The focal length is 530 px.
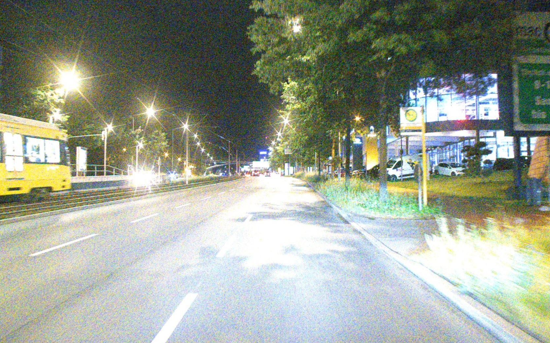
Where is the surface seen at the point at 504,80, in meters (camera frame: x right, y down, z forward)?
(7.82, -2.94, 17.80)

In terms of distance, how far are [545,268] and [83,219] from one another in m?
13.7

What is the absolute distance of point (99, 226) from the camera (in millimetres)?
14519

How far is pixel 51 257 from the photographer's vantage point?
9.44 metres

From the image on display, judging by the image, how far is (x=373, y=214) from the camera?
57.6 ft

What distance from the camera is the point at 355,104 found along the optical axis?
30471 millimetres

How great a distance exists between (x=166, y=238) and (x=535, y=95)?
16.5 m

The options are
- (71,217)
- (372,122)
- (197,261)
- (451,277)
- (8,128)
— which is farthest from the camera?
(372,122)

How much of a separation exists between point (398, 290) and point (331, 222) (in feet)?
30.3

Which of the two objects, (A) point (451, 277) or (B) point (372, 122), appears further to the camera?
(B) point (372, 122)

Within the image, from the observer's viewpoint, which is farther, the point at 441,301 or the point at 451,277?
the point at 451,277

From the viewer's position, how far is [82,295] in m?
6.62

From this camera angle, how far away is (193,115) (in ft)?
189

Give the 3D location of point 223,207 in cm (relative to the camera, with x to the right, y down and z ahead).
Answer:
(-215, 144, 2233)

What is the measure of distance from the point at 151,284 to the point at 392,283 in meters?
3.37

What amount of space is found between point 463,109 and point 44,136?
4557 cm

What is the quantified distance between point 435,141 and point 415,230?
65998mm

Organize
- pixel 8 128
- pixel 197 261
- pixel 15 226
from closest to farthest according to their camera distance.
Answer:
pixel 197 261 → pixel 15 226 → pixel 8 128

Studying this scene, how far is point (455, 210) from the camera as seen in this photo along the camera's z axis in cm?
1786

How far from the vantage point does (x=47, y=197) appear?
26.4 meters

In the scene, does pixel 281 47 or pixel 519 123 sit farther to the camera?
pixel 519 123

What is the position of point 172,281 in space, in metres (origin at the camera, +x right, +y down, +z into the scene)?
(-1.44, 1.47, 7.51)

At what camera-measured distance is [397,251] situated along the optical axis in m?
10.3
